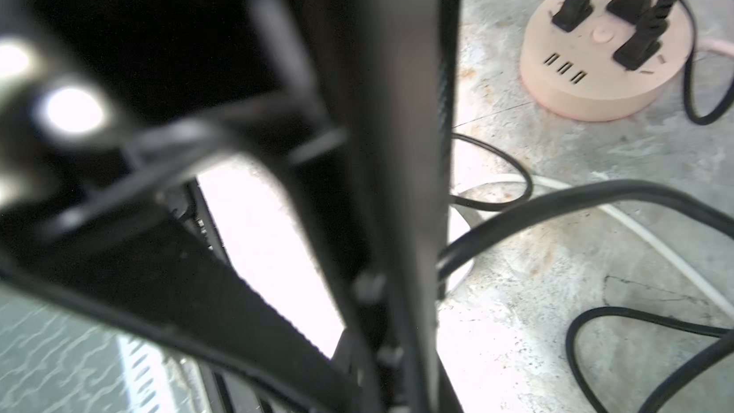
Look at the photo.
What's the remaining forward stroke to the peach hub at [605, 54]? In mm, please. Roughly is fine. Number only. 174
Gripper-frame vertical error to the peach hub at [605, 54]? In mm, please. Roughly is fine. up 66
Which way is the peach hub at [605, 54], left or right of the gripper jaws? right
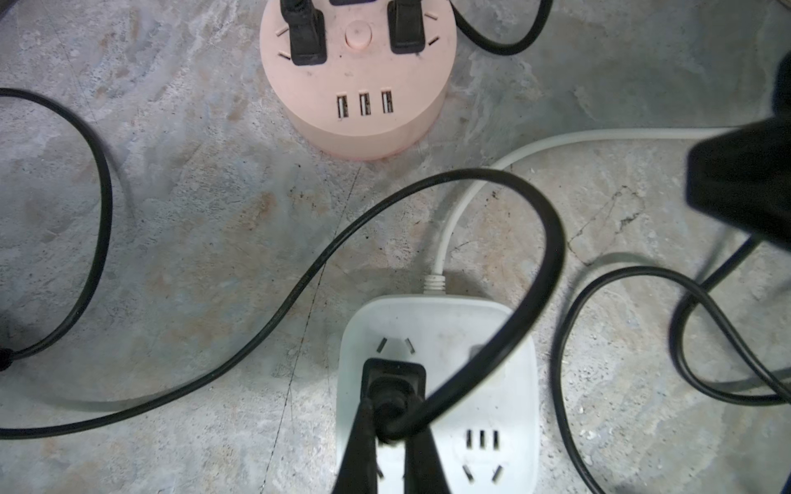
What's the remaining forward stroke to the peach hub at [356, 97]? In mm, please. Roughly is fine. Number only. 102
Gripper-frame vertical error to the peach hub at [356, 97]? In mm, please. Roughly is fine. up 90
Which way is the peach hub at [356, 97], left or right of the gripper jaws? left
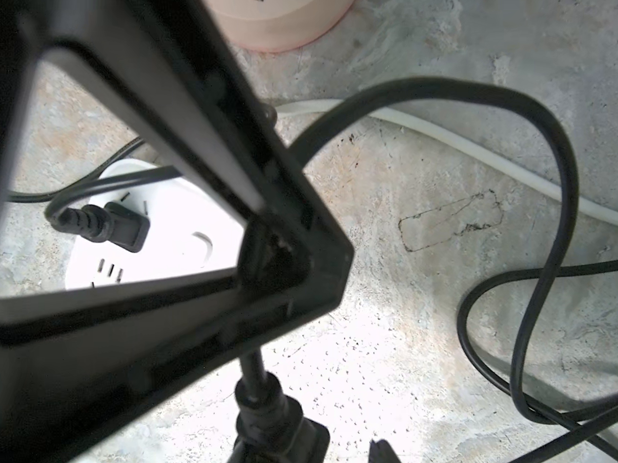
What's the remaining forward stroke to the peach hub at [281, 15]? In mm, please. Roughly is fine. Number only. 140
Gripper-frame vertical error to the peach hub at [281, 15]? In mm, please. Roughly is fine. up 120
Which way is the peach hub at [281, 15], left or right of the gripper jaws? left
